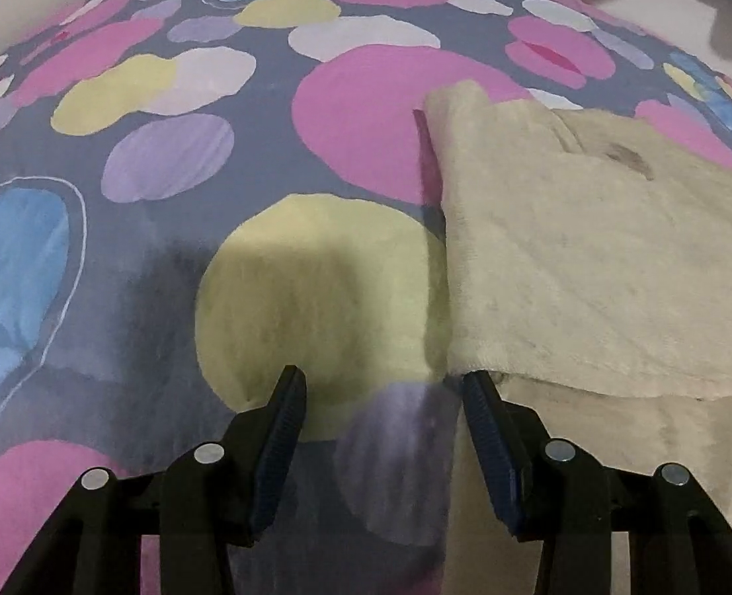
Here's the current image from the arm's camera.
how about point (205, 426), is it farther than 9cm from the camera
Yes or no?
Yes
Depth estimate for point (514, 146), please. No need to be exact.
19cm
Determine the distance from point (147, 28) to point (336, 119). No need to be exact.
26cm
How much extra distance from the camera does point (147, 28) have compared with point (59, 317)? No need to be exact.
15cm
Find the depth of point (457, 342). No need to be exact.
12cm
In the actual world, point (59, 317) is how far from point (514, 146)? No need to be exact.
23cm
